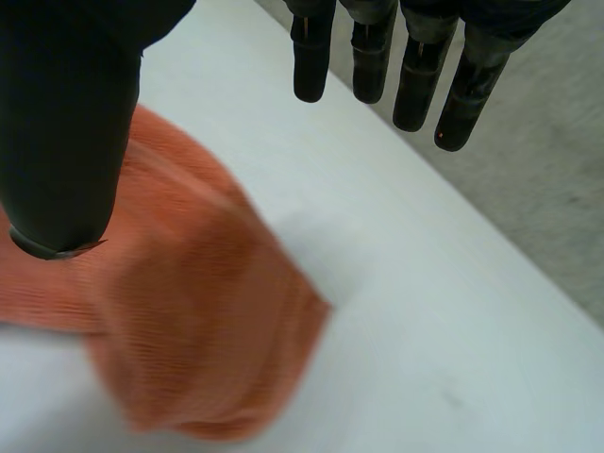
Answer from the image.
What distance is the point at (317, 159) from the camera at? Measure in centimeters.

It's about 44.1 cm away.

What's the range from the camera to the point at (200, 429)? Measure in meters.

Close to 0.195 m.

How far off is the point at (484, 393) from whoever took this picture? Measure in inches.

Its depth is about 12.7 in.

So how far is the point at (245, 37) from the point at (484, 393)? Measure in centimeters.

Estimated: 56.5 cm.

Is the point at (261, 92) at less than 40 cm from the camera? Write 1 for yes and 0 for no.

0

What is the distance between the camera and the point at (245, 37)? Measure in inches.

I'd estimate 22.8 in.

